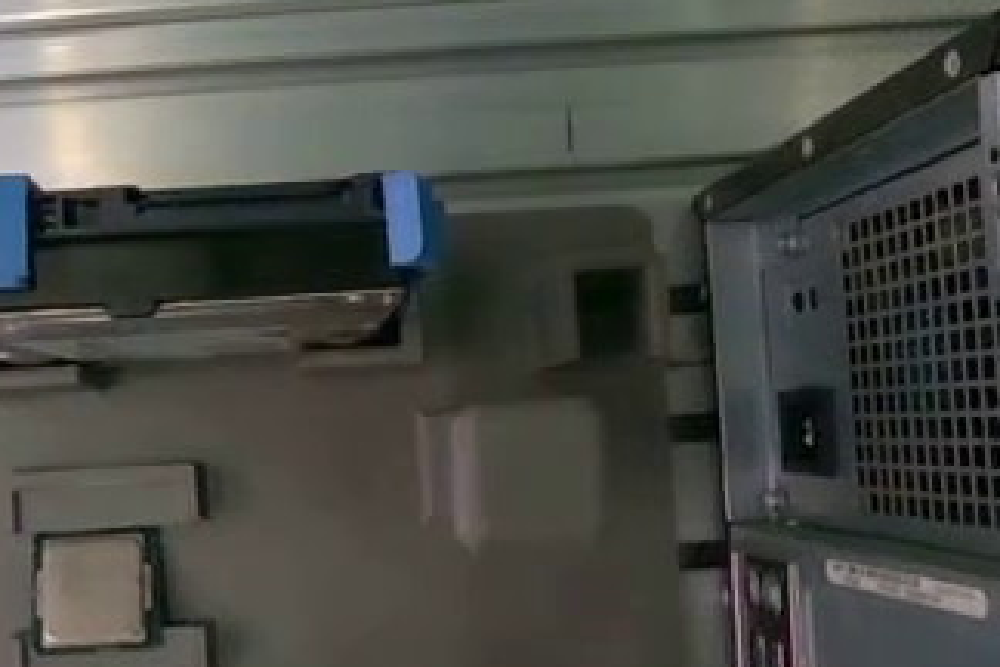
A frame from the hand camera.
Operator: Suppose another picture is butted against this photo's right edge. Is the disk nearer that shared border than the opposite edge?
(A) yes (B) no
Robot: B
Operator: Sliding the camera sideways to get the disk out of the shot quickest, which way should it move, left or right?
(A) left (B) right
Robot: B
